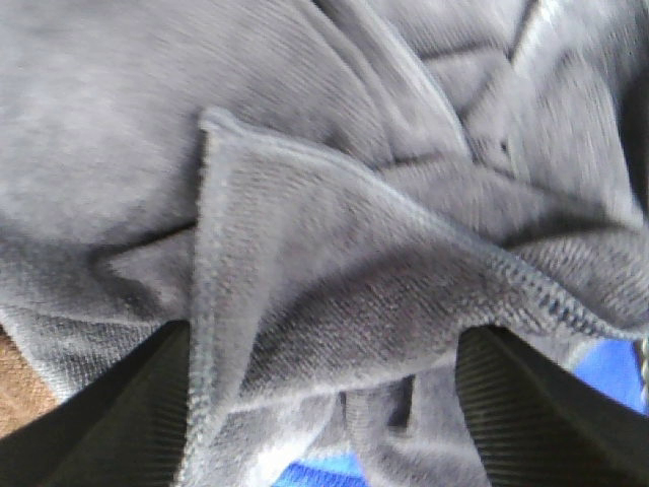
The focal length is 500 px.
The bright blue cloth near (609, 367): left or right of the hand? -> right
How far forward until the jaws are level with the bright blue cloth near (609, 367), in millimetres? -> around 36 mm
how much up/down does the arm need to go, in the end effector's frame, to face the bright blue cloth near (609, 367) straight on
Give it in millimetres. -> 32 mm down
